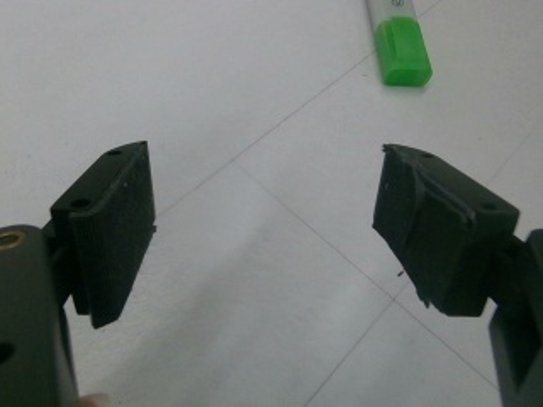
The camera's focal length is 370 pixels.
Compute the depth of the point at x=345, y=56 in camera coordinates. Roughly is fine.
Answer: around 22 centimetres
Which is nearest the camera out of the point at x=484, y=256 and the point at x=156, y=199?
Answer: the point at x=484, y=256
How far is the point at x=474, y=146 from me, looking through this camera? Roughly is fine.
Answer: around 19 centimetres
